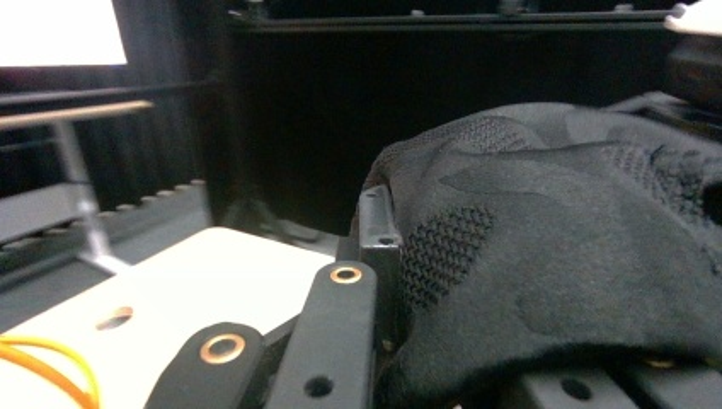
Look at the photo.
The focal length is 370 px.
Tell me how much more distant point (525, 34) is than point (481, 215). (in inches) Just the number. 39.1
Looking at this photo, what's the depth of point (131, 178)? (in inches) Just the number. 87.1
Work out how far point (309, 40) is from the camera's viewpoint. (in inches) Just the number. 53.5
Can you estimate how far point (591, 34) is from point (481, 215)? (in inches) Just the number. 47.5
